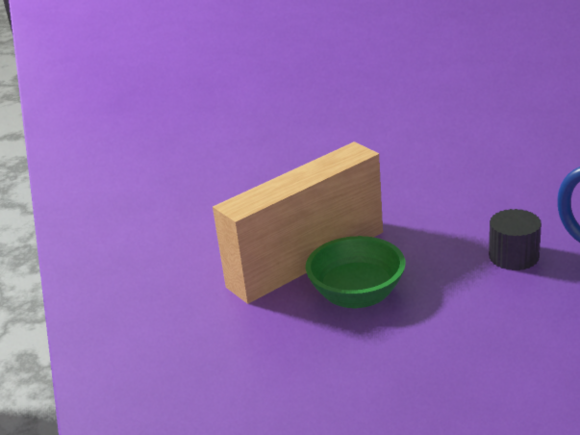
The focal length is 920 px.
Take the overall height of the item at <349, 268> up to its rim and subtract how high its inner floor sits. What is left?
1.7 cm.
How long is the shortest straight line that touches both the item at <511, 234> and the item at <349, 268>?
6.9 cm.
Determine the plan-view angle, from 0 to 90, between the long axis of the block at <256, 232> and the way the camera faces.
56°.
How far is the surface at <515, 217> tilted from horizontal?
0°.
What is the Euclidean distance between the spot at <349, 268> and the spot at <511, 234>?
12.4 cm.
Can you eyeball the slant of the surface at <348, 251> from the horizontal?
64°.
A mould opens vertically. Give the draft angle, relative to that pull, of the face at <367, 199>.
0°.
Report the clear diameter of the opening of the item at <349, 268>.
6.7 cm.
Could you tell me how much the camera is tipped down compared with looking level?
32°.
